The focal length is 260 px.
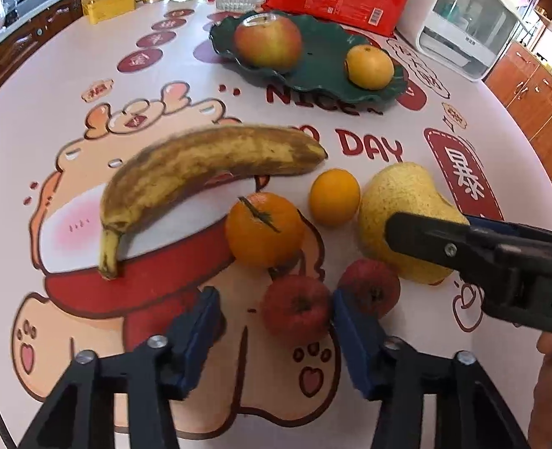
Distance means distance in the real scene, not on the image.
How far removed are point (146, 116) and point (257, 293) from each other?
16.6 cm

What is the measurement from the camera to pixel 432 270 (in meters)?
0.122

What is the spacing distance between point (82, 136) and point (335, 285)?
0.743 feet

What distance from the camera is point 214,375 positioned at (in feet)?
0.365

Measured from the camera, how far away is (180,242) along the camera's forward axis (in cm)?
14.0

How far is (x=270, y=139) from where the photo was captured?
0.146 metres

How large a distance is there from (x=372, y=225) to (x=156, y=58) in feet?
0.943

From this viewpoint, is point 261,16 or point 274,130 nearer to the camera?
point 274,130

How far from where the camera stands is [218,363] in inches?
4.51

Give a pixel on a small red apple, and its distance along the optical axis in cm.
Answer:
[296, 309], 10.8 cm

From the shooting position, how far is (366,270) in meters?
0.122

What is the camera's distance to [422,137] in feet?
0.786

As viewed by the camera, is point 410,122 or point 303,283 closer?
point 303,283

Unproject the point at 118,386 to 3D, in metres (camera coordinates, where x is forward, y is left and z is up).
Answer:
(0.059, 0.050, -0.052)

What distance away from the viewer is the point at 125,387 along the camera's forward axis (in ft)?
0.196

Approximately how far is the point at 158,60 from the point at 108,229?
0.223m

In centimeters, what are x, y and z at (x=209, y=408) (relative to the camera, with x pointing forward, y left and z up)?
(10.2, 3.3, -9.2)

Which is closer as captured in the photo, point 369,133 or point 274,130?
point 274,130
